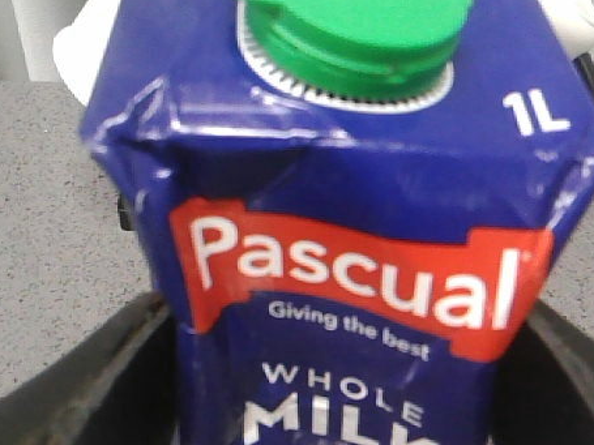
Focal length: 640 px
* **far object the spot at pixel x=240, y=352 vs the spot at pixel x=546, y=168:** The spot at pixel x=240, y=352.
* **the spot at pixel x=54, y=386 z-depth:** 0.084 m.
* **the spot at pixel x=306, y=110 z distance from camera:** 0.075 m.
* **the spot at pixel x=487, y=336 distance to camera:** 0.089 m.
